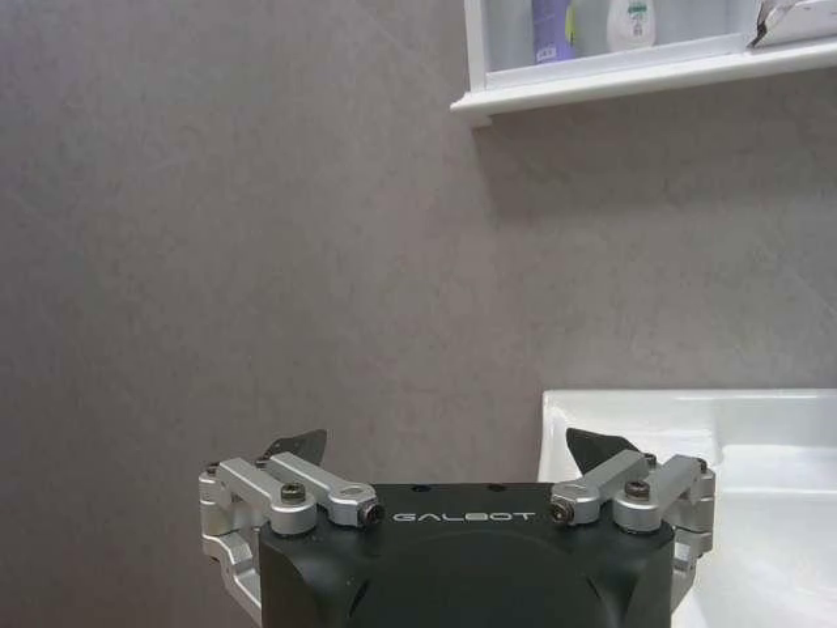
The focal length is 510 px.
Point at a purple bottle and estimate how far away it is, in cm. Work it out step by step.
Position in the image: (559, 51)
Opposite edges: (534, 32), (573, 30)
Apparent size = √((573 - 534)² + (32 - 30)²) = 39 px
Actual size ≈ 4.2 cm
Distance from the camera = focal length × actual size / apparent size = 510 × 4.2 / 39 = 54.9 cm
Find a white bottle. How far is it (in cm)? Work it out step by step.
Position in the image: (632, 18)
Opposite edges: (607, 25), (655, 25)
Apparent size = 655 - 607 = 48 px
Actual size ≈ 4.7 cm
Distance from the camera = focal length × actual size / apparent size = 510 × 4.7 / 48 = 49.9 cm
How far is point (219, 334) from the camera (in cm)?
84.7
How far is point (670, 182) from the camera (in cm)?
62.4
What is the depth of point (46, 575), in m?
1.107
